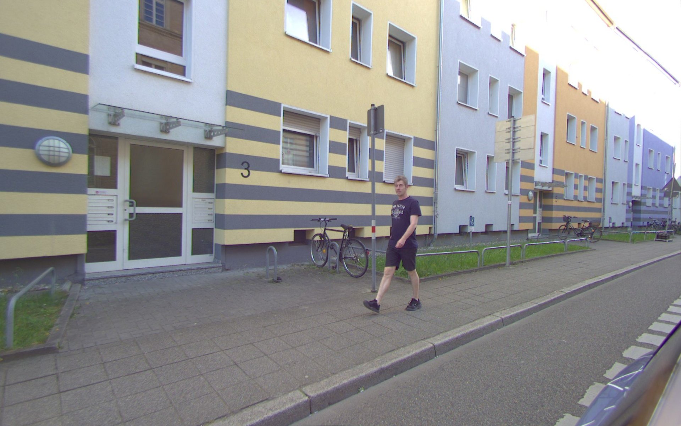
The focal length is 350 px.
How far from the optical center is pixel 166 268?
611 cm

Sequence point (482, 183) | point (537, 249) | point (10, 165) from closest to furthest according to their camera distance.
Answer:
point (10, 165)
point (537, 249)
point (482, 183)

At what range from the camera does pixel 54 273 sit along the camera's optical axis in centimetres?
503

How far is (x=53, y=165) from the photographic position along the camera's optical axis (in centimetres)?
488

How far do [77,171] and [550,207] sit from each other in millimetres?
18133

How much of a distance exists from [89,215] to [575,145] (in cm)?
2046

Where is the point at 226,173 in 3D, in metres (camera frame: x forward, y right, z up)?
(6.52, -2.02, 0.63)

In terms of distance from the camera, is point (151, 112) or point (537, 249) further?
point (537, 249)

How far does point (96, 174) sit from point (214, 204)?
196 centimetres

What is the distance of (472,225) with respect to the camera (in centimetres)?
1138

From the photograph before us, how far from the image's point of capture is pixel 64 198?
4955 mm

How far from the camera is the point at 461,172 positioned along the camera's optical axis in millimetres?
12769

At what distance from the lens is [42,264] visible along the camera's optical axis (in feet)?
16.2

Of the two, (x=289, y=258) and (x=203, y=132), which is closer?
(x=203, y=132)

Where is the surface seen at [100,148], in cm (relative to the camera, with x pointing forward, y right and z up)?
(560, -375, 93)

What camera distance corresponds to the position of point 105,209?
566cm

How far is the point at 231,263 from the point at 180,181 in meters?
1.73

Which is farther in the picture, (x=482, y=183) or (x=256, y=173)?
(x=482, y=183)

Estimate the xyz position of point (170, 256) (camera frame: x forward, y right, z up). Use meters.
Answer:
(6.32, -2.98, -0.82)

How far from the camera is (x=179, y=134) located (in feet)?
19.8

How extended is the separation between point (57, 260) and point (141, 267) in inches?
46.0

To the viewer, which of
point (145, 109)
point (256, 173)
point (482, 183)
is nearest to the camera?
point (145, 109)

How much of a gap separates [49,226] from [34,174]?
0.69 meters
